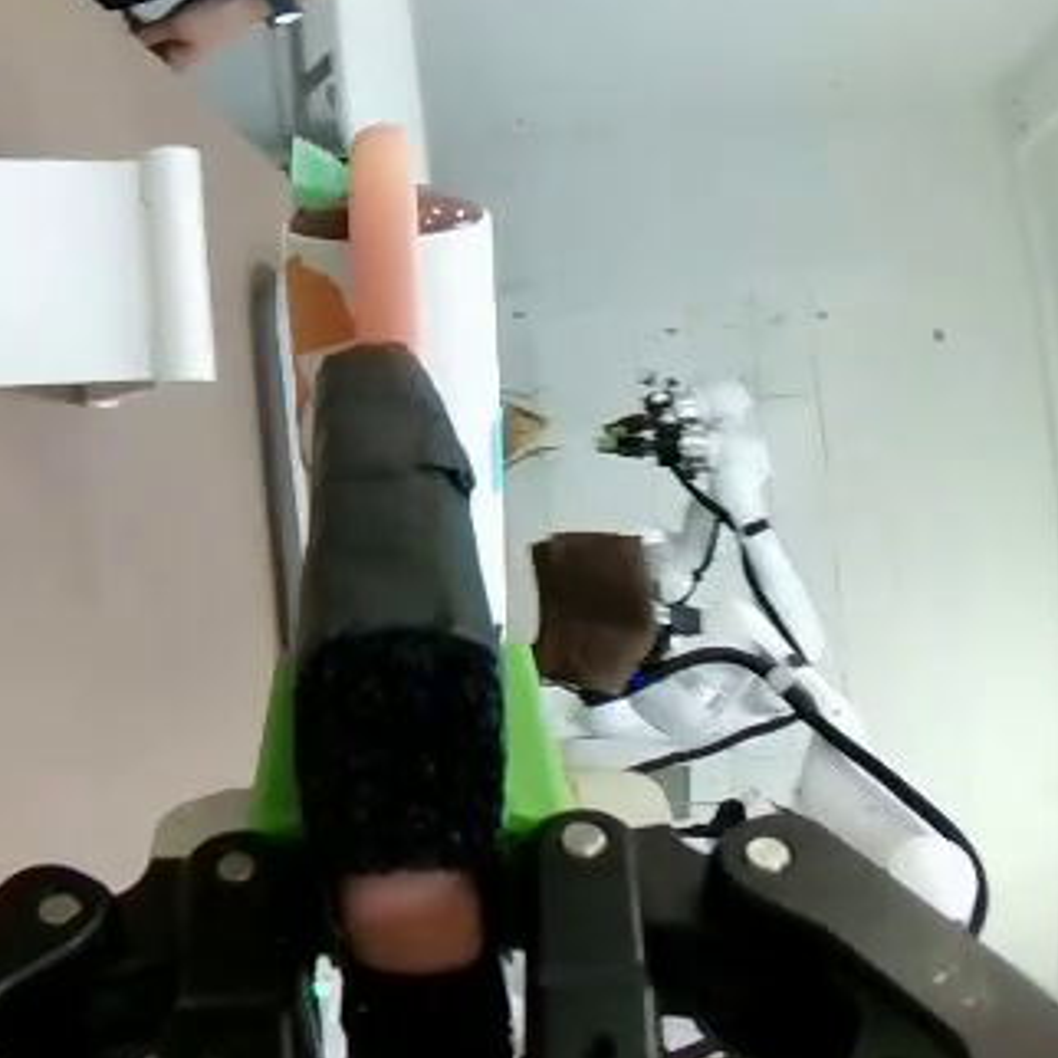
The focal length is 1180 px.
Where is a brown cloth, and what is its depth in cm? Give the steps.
Location: (599, 619)
Edges: (594, 533), (594, 691)
Size in pixels = 691 - 533 = 158 px
Real size: about 15.4 cm
Distance from the camera = focal length * real size / size in pixels = 1180 * 15.4 / 158 = 115.0 cm
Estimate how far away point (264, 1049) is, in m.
0.084
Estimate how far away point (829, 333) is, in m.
4.062
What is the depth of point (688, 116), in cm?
427.3
